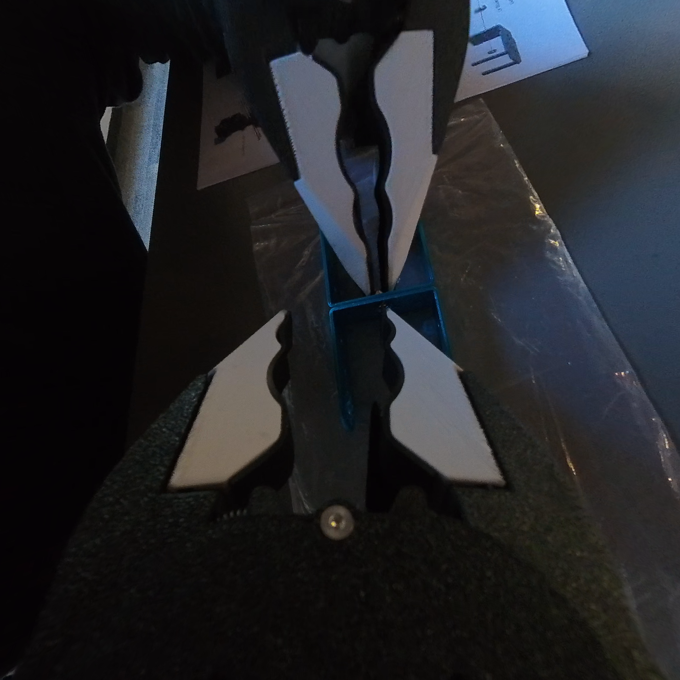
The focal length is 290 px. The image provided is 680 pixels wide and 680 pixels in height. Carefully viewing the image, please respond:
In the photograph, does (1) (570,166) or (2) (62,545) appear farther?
(2) (62,545)

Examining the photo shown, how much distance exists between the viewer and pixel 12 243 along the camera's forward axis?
0.17 metres

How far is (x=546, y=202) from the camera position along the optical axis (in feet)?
0.53

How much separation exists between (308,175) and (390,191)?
0.04 meters

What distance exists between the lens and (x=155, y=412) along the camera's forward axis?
0.655 ft

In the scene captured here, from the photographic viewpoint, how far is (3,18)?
6.94 inches

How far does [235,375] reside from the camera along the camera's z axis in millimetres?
91

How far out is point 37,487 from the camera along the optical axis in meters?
0.17

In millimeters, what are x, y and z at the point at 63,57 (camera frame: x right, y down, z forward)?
(-196, -200, 202)

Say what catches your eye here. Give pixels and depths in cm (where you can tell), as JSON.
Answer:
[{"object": "blue H-shaped metal bracket", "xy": [430, 323], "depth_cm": 16.1}, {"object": "clear plastic bag", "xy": [497, 220]}]

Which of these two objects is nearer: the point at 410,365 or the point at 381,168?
the point at 410,365

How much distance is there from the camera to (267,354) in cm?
10.0

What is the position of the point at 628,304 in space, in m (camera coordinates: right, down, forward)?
(0.138, -0.017, 0.137)

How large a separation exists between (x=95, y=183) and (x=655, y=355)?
14.25 inches

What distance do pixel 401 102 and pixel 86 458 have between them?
27.4 cm

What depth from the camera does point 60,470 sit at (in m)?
0.18

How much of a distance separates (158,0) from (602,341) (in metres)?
0.40

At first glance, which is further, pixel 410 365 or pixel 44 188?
pixel 44 188
